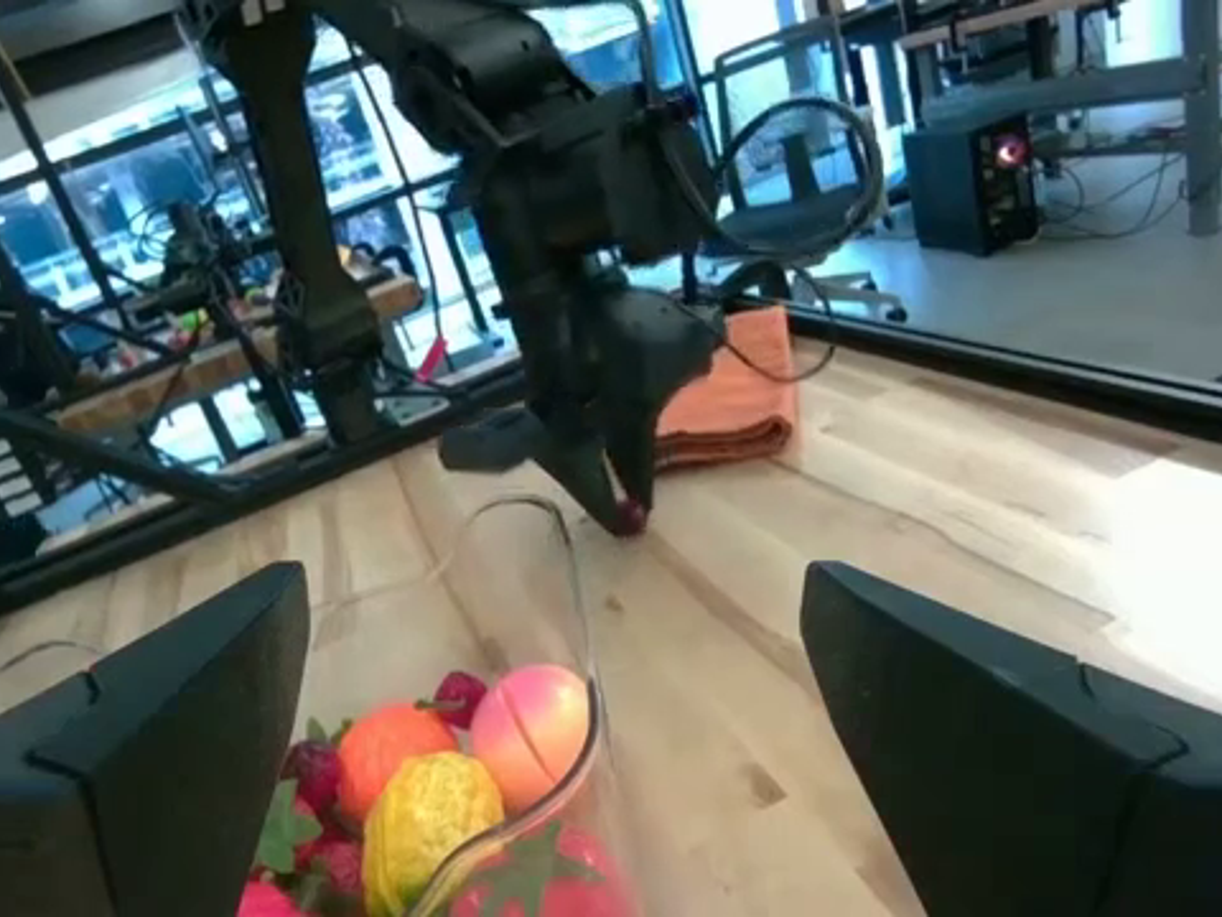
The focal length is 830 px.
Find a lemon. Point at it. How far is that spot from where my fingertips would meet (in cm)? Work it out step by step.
Where the fingertips would meet: at (580, 597), depth: about 10.9 cm
Lemon: at (439, 806), depth: about 27.1 cm
Ahead = object depth - fingertip depth = 27.1 - 10.9 = 16.2 cm
Right of the fingertips: about -3.1 cm
Down from the fingertips: about 9.6 cm
Distance = sqrt(ahead^2 + right^2 + down^2) = sqrt(16.2^2 + (-3.1)^2 + 9.6^2) = 19.1 cm
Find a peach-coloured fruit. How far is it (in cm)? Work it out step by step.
Position in the image: (530, 727)
Edges: (489, 771), (581, 679)
Size in the image = sqrt((581 - 489)^2 + (771 - 679)^2) = 130 px
True size: about 4.8 cm
Distance = focal length * true size / size in the image = 830 * 4.8 / 130 = 30.6 cm
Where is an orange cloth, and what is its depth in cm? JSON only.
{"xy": [726, 421], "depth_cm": 54.5}
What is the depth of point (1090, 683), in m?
0.072
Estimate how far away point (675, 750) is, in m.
0.324
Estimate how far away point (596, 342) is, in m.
0.420
